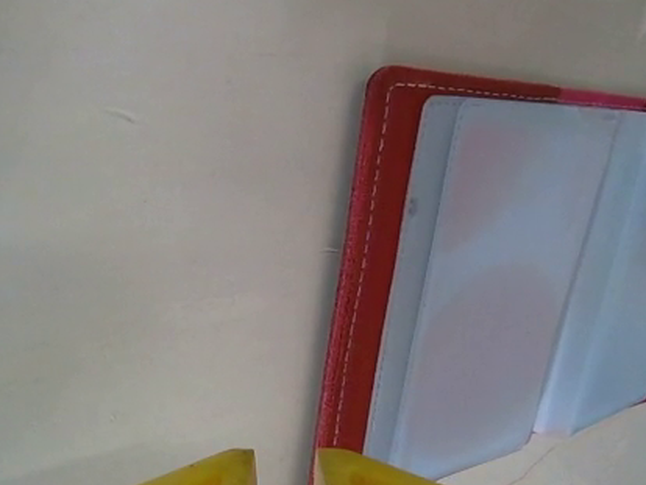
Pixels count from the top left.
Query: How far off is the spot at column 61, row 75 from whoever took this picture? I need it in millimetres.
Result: about 85 mm
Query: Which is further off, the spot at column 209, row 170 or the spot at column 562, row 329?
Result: the spot at column 562, row 329
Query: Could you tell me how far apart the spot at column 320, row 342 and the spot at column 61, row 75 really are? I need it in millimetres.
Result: about 75 mm
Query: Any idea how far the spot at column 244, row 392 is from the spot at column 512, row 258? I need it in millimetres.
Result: about 71 mm
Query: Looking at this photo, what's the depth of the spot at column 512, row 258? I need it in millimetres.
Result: about 149 mm
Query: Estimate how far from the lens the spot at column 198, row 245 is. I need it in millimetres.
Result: about 107 mm
